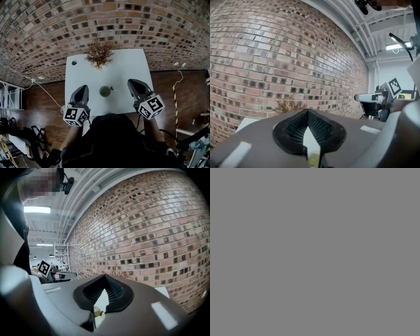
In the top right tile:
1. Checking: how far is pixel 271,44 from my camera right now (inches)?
13.9
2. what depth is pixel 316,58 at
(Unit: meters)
0.621
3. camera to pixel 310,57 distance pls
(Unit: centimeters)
57.4
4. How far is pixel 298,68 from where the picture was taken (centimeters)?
50.5
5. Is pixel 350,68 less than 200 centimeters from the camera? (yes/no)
Yes.
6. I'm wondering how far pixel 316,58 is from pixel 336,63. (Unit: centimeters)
36.3
